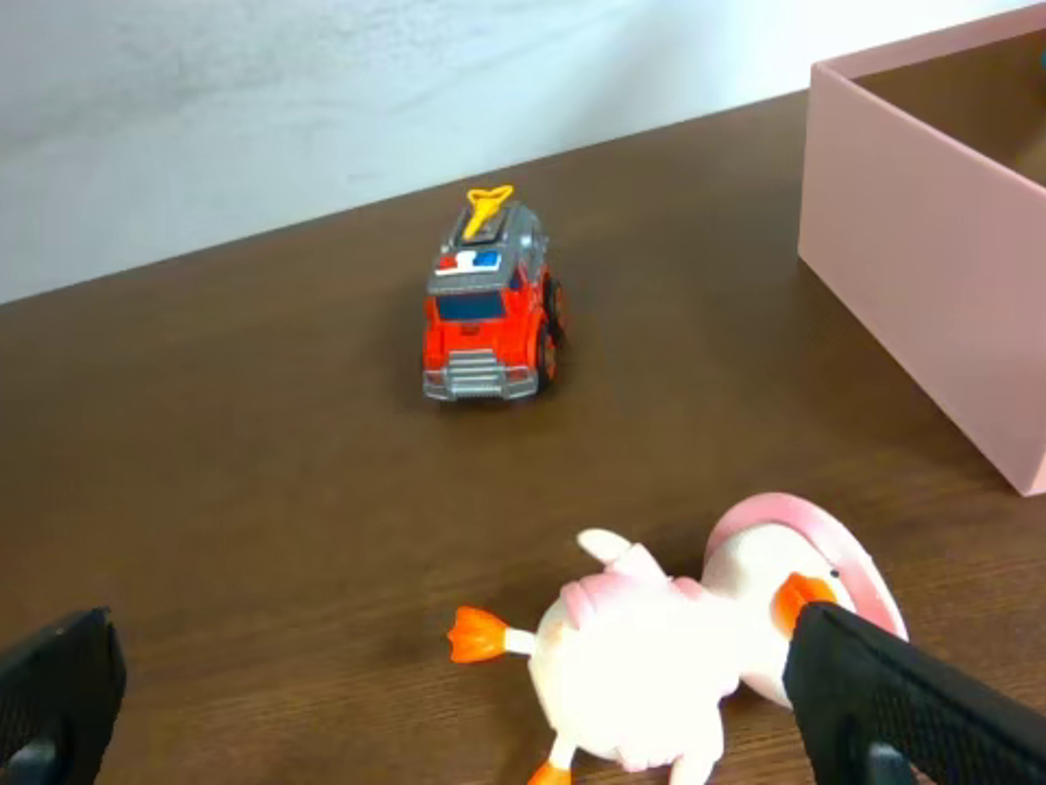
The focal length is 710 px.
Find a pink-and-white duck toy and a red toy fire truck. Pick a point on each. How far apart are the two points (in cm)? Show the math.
Pink-and-white duck toy: pixel (648, 642), depth ≈ 19.2 cm
Red toy fire truck: pixel (493, 336), depth ≈ 32.5 cm
Difference in the image plane ≈ 10.0 cm
Depth difference = 32.5 - 19.2 = 13.3 cm
Straight-line distance = √(difference in the image plane² + depth difference²) = √(10.0² + 13.3²) = 16.6 cm
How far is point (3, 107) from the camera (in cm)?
53.1
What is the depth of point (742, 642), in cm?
19.5
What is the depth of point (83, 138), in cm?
54.7
